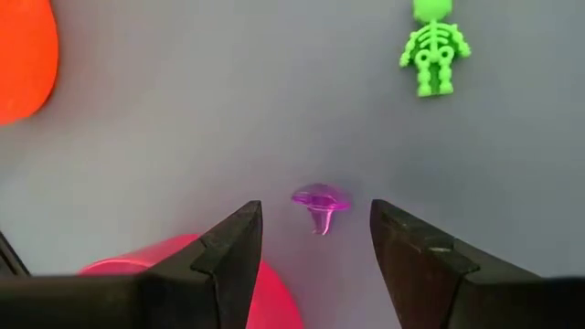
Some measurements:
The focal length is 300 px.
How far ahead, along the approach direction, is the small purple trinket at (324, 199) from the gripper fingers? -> About 1.8 cm
